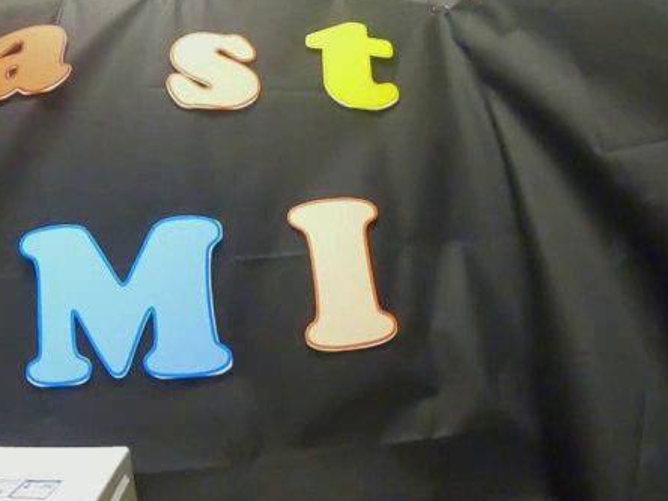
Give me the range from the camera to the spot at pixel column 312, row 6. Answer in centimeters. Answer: In this image, the depth of the spot at pixel column 312, row 6 is roughly 104.2 cm.
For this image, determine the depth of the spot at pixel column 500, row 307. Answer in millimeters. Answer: In camera coordinates, the spot at pixel column 500, row 307 has a depth of 874 mm.
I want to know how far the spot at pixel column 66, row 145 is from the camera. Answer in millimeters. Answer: The z-distance from the camera to the spot at pixel column 66, row 145 is 777 mm.
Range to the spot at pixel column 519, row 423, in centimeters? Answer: From the lens, the spot at pixel column 519, row 423 is about 80.2 cm away.
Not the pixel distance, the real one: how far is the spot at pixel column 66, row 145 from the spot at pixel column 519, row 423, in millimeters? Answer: The actual distance between the spot at pixel column 66, row 145 and the spot at pixel column 519, row 423 is close to 1020 mm.
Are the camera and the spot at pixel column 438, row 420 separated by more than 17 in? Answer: Yes.
